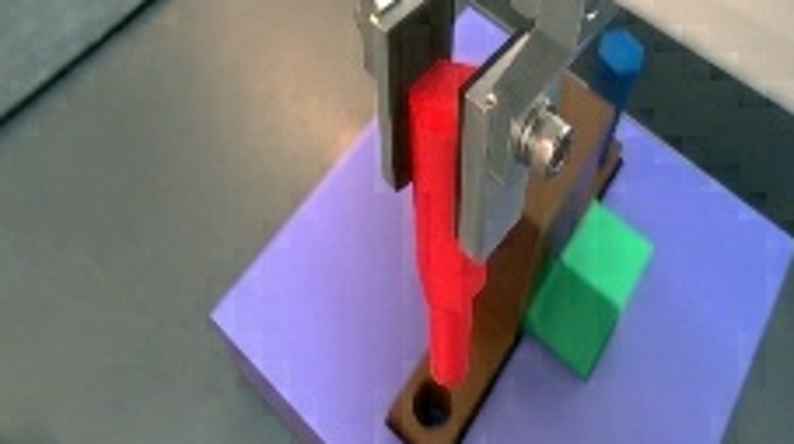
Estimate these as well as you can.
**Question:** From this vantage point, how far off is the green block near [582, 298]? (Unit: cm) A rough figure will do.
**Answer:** around 24 centimetres

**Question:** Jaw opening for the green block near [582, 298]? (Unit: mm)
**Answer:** around 32 millimetres

